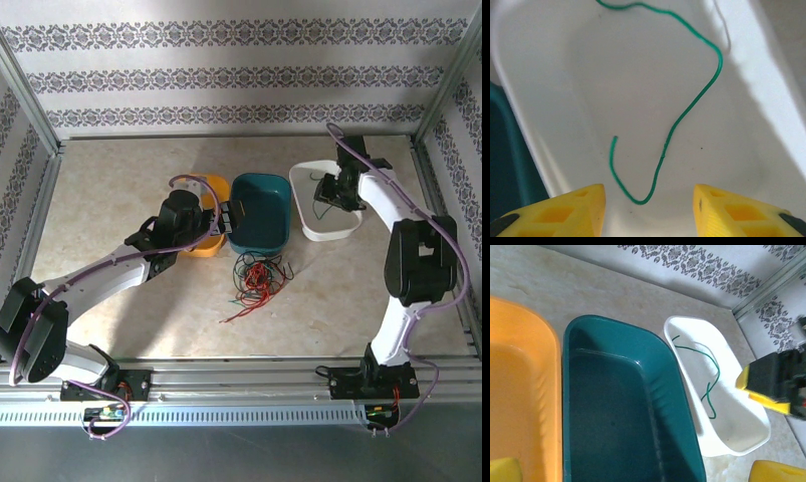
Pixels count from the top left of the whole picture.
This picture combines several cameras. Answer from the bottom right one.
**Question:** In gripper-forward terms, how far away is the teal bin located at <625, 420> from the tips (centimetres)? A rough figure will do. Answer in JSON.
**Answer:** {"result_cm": 20}

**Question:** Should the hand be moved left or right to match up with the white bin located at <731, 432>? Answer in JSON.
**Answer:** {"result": "right"}

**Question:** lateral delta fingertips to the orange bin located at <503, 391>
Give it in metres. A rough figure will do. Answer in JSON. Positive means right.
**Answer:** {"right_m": -0.15}

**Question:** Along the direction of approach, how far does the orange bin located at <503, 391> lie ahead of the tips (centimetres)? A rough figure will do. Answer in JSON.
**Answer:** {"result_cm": 15}

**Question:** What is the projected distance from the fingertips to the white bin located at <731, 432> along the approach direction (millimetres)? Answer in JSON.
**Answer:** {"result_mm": 280}

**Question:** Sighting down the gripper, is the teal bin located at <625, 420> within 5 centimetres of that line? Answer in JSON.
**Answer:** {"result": false}

